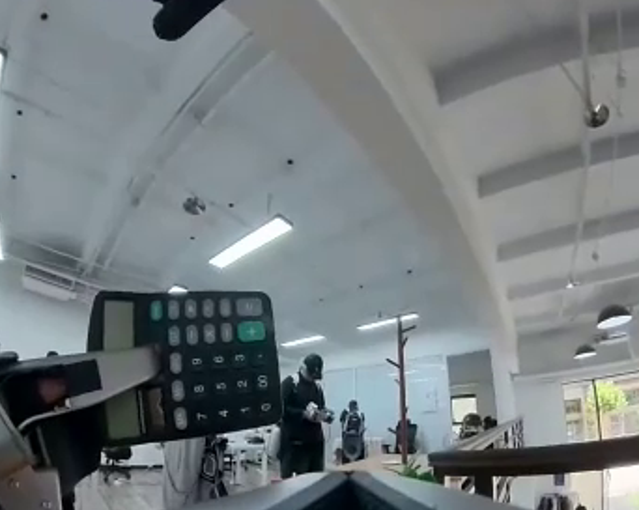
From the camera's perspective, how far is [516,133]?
2730mm

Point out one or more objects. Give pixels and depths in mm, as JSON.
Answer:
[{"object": "calculator", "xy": [193, 361], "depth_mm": 216}]

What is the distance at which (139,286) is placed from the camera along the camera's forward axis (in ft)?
18.08

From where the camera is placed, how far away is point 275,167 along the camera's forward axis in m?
3.36

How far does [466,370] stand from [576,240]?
334.0 cm

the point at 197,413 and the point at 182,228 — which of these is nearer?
the point at 197,413

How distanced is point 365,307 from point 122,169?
212.33 inches

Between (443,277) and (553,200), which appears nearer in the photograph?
(553,200)

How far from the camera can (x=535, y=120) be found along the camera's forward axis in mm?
2537

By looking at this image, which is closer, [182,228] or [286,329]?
[182,228]

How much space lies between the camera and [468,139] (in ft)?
9.56

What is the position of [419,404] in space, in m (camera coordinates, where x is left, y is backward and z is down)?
(-2.120, -5.121, 3.091)

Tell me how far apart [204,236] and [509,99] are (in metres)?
4.33

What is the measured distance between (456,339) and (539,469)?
5.52 meters

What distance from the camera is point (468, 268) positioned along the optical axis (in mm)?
1948

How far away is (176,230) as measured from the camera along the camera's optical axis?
14.052 feet

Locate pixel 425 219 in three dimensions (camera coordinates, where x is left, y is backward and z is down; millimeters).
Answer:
(-574, -1527, -212)

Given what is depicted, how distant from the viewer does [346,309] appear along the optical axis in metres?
6.76
